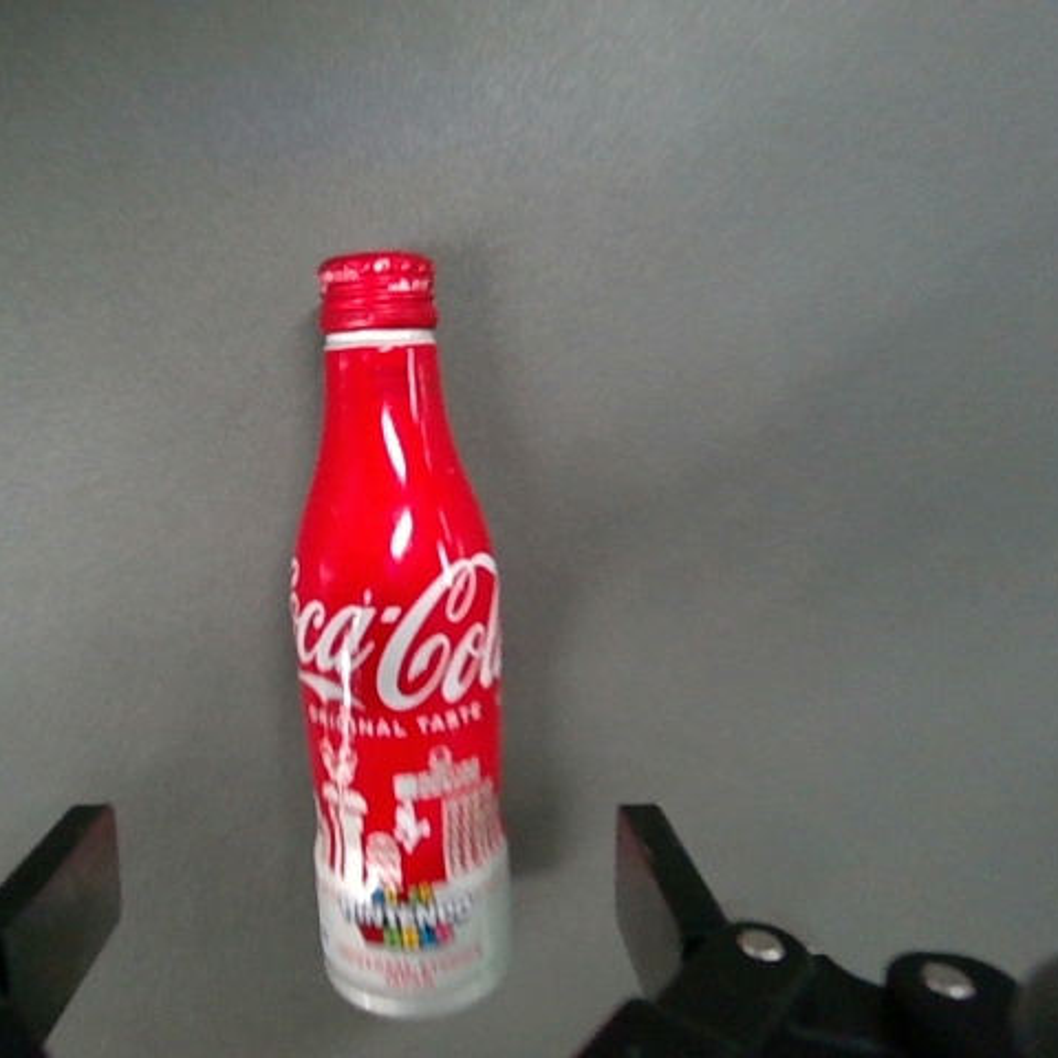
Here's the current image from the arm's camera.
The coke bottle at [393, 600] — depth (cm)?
I'd estimate 19 cm.
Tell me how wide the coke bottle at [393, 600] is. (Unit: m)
0.05 m
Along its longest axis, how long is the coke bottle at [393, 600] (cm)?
Looks like 18 cm.
